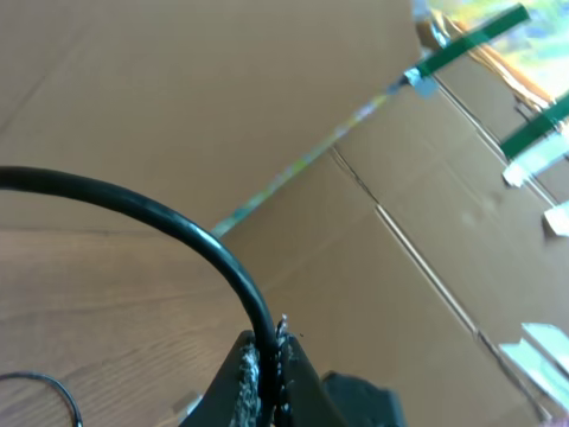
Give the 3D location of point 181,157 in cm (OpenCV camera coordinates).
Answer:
(-19.8, -10.8, 73.6)

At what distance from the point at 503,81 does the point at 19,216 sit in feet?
3.419

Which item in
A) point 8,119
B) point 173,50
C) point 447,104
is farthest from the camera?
point 447,104

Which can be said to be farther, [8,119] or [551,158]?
[551,158]

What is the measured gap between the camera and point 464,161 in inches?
37.11

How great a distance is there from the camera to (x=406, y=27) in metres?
0.826

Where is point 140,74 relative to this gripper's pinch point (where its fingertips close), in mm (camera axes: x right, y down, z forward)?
(-194, -224, 425)

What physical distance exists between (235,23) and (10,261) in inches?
19.24

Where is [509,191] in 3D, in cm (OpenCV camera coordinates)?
(51.9, -5.1, 90.1)

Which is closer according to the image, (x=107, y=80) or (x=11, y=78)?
(x=11, y=78)

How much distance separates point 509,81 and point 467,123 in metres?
0.129

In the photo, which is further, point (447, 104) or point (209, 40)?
point (447, 104)

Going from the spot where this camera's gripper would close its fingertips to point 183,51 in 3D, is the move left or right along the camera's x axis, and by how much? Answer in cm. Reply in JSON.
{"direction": "left", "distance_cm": 13.8}

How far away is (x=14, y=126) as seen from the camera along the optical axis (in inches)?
18.50

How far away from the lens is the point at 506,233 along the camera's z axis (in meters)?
0.898

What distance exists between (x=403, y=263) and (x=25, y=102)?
84.7cm

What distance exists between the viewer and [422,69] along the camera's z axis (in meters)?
0.993

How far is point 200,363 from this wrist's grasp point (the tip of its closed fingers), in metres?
0.730

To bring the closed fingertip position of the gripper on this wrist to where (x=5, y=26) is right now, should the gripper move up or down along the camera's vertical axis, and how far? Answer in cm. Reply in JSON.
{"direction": "up", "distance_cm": 22.2}

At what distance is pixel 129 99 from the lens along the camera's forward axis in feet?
1.790

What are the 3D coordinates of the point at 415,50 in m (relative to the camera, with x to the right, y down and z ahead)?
(0.317, -0.395, 0.938)

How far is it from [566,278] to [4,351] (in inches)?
41.05

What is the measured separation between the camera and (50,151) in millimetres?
536

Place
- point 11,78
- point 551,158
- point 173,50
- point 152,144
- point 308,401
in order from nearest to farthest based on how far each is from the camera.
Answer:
point 308,401, point 11,78, point 173,50, point 152,144, point 551,158

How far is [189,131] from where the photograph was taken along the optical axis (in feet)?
2.245

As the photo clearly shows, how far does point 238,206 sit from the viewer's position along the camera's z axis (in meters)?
1.091

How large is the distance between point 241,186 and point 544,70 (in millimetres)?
759
